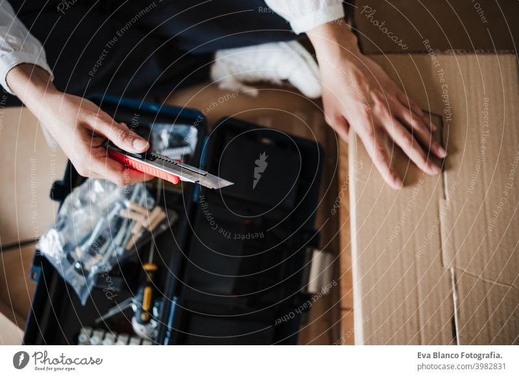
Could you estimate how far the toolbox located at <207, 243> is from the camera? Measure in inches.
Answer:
20.4in
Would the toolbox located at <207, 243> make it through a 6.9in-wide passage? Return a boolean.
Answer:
false
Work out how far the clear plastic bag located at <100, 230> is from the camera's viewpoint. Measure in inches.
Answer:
20.8in
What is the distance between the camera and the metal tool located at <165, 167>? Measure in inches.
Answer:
16.2in
